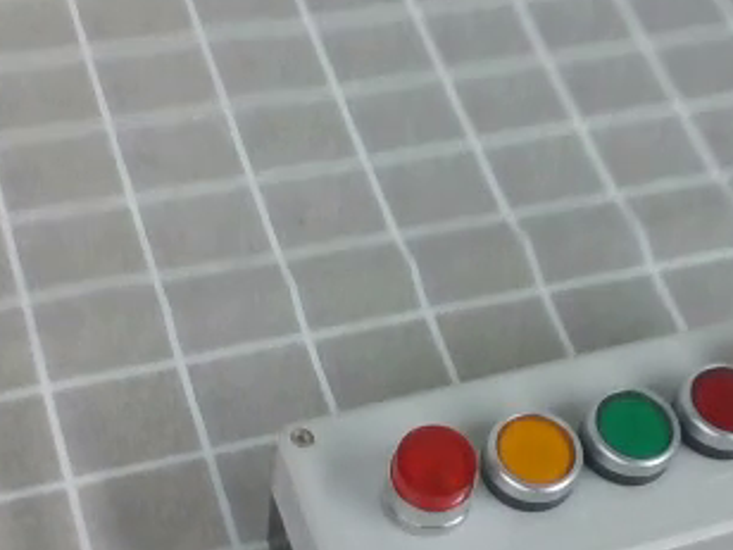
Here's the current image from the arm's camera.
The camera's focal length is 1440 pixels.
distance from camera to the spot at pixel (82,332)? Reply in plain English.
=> 0.542 metres from the camera.
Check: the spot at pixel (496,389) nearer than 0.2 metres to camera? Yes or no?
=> No.
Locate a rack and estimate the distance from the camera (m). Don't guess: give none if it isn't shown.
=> none
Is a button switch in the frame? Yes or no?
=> Yes.
